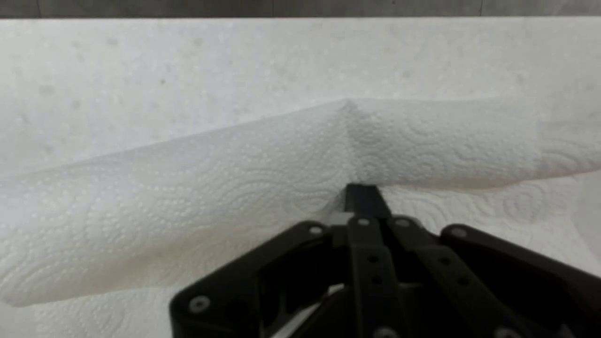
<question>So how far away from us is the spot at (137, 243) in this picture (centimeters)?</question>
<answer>15.1 cm</answer>
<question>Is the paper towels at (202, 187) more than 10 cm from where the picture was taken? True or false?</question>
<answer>true</answer>
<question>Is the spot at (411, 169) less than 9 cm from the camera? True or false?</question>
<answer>false</answer>
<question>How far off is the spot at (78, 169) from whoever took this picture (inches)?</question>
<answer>5.9 in</answer>
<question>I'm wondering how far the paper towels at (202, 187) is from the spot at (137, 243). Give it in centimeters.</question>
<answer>3.8 cm</answer>
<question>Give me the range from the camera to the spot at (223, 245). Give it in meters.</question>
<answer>0.164 m</answer>
